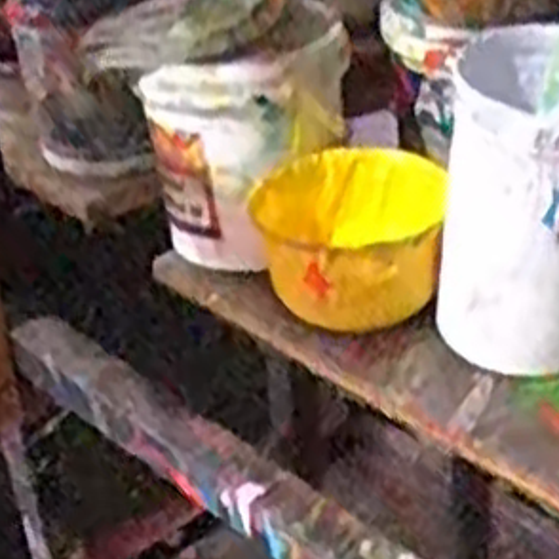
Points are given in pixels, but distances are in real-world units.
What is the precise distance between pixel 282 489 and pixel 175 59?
0.237 metres

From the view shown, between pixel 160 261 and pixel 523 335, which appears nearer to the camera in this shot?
pixel 523 335

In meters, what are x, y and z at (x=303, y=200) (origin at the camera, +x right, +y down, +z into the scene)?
(0.014, -0.044, 0.706)

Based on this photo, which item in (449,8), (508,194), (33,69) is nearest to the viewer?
(508,194)

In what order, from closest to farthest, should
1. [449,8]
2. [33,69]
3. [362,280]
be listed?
1. [362,280]
2. [449,8]
3. [33,69]

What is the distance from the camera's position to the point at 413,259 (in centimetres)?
62.7

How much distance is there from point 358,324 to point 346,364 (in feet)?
0.070

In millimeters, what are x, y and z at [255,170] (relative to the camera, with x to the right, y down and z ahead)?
(-12, -59, 694)

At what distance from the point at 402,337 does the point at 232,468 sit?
11.6 cm

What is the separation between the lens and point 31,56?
2.751 ft

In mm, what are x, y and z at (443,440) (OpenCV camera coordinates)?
(78, 77, 591)

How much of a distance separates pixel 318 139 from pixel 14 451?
0.268 metres

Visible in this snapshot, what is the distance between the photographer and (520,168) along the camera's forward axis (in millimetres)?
554

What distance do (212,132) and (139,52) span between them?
0.056 m

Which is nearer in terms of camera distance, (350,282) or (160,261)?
(350,282)

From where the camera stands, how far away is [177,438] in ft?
2.061

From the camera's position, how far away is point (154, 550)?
4.476 ft

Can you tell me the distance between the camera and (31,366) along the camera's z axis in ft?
2.435

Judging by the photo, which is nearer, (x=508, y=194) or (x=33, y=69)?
(x=508, y=194)

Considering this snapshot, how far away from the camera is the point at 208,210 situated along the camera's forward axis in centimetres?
71.6

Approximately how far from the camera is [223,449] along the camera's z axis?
626mm

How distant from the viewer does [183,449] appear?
62.7 centimetres

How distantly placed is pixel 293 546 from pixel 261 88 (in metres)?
0.244
